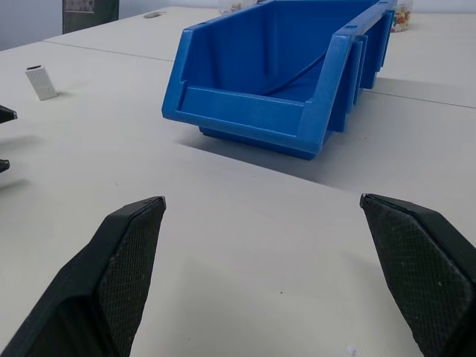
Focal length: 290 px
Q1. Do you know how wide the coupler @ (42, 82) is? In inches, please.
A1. Approximately 0.8 inches

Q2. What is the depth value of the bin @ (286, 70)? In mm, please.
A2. Approximately 307 millimeters

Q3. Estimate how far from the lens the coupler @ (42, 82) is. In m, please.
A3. Approximately 0.331 meters

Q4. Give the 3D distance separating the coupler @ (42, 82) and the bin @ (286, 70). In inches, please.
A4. Approximately 10.9 inches

